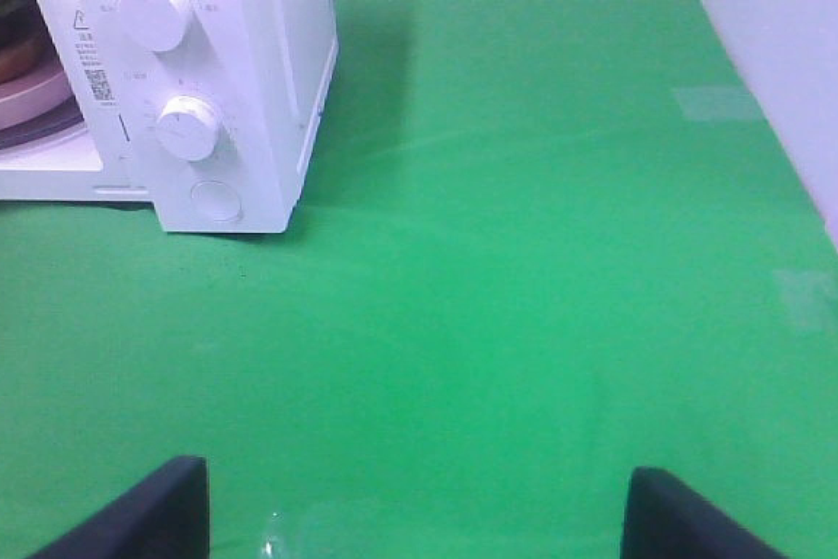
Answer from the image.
the microwave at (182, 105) left-right offset from the gripper axis (millimeters; use signs: + is right): -139
the round button at (214, 200) left/right of gripper: left
gripper advance needed to reach the round button at (214, 200) (millimeters): 404
